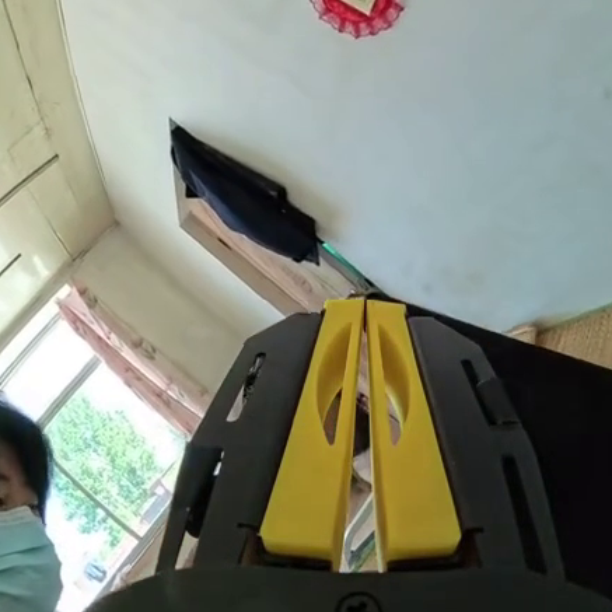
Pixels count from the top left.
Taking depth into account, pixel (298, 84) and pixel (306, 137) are 173 millimetres apart.
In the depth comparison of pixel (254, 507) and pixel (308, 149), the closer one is pixel (254, 507).
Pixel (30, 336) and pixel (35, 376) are 356 millimetres apart.
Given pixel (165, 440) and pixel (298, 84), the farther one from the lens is pixel (165, 440).
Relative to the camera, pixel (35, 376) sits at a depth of 3161 millimetres.
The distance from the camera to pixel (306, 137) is 1119 millimetres.
